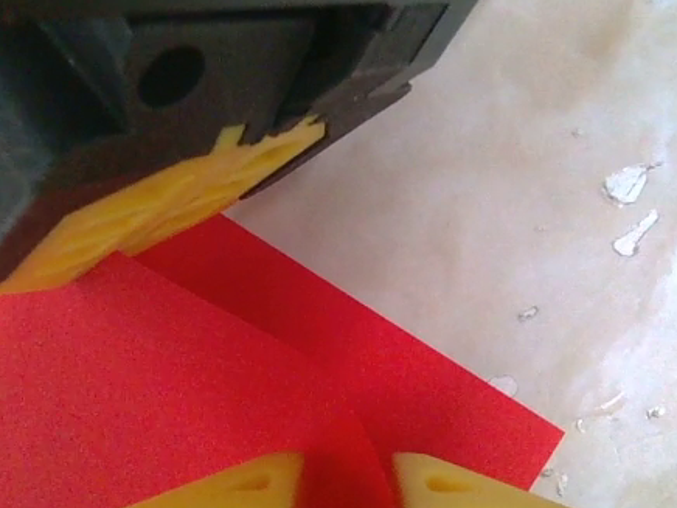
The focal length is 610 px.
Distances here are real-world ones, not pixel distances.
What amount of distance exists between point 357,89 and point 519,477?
8.4 cm

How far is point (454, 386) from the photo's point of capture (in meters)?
0.121

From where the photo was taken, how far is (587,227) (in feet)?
0.392

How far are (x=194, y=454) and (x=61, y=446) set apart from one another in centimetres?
3.5

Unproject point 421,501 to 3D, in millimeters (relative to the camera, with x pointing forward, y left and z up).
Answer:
(74, -10, -30)

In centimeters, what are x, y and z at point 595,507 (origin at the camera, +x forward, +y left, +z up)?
(11.2, -4.8, -4.7)

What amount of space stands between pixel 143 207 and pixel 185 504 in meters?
0.036

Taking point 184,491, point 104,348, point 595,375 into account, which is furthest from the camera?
point 104,348

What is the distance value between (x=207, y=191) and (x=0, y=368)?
97 millimetres

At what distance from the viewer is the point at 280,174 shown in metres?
0.097

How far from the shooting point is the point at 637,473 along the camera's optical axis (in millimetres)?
111

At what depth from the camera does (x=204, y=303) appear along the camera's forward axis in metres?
0.134

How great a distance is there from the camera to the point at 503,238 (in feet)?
0.405

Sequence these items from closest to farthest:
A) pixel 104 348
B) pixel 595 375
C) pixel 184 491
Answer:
pixel 184 491, pixel 595 375, pixel 104 348

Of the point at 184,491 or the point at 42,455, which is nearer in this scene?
the point at 184,491

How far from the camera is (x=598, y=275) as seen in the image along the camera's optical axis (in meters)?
0.118

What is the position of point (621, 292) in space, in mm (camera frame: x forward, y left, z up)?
(116, -54, -7)

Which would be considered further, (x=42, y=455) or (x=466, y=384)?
(x=42, y=455)

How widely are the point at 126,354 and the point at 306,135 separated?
8.2cm

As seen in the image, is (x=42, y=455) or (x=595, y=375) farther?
(x=42, y=455)

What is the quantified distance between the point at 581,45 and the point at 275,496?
105 millimetres

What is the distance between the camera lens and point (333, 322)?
130 millimetres

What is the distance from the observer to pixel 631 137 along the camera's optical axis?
0.393ft
